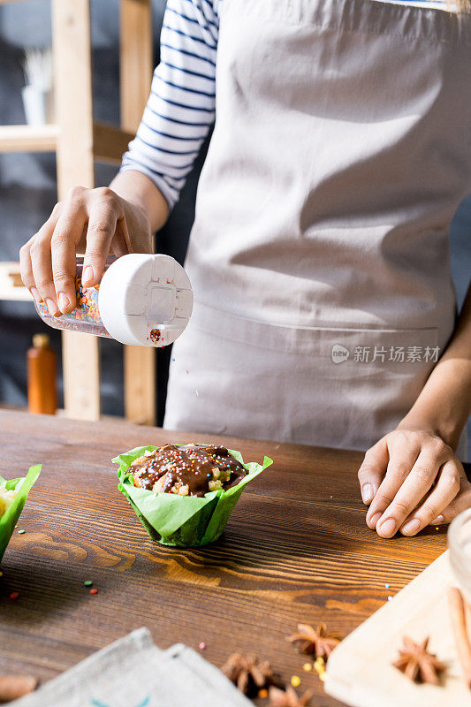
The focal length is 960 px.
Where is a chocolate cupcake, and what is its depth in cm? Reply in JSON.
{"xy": [184, 489], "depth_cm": 57.2}
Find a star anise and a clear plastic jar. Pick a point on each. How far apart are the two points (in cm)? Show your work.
Star anise: pixel (419, 662), depth ≈ 46.8 cm
Clear plastic jar: pixel (131, 302), depth ≈ 57.8 cm
Offset in the image plane ≈ 23.6 cm
Depth offset = 57.8 − 46.8 = 11.0 cm
Total distance = √(offset in the image plane² + depth offset²) = √(23.6² + 11.0²) = 26.0 cm
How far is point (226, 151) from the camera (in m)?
0.81
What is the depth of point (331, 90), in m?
0.77
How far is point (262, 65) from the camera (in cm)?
77.3
